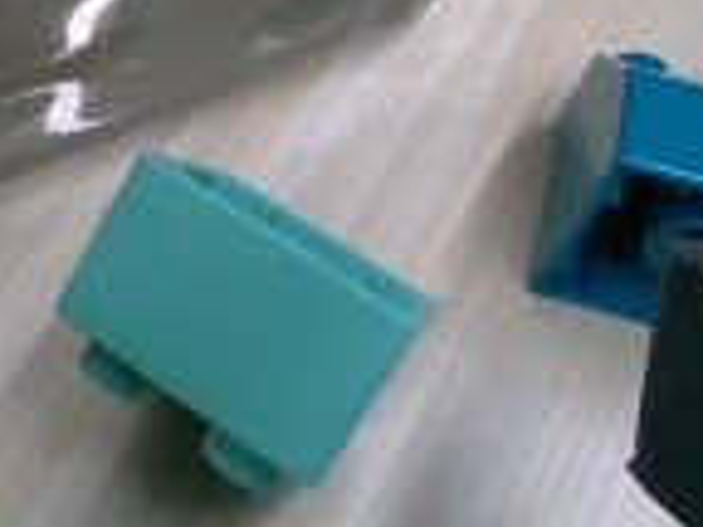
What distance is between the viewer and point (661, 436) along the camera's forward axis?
96 millimetres

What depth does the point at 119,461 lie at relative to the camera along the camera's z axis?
0.408 feet

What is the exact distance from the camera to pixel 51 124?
14.2cm

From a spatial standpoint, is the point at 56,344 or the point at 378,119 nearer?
the point at 56,344

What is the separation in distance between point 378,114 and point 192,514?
0.208 ft

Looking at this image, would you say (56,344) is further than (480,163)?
No

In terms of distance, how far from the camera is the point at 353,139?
0.495ft

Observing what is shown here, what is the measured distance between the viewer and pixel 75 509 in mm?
121

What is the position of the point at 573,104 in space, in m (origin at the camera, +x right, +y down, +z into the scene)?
(0.030, -0.022, 0.150)

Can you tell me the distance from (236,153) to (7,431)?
0.050 m

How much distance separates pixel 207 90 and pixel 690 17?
77 mm

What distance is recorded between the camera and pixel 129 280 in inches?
4.07

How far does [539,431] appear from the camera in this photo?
5.32 inches

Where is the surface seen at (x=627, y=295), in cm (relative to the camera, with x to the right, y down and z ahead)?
(3.5, 0.4, 14.3)

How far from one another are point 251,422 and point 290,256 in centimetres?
1.7

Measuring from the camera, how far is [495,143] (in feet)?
0.507

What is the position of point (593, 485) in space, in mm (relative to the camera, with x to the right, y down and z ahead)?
(28, 27, 133)

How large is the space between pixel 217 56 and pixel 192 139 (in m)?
0.013

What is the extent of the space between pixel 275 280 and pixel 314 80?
0.190 feet

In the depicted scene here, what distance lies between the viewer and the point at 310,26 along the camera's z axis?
153mm
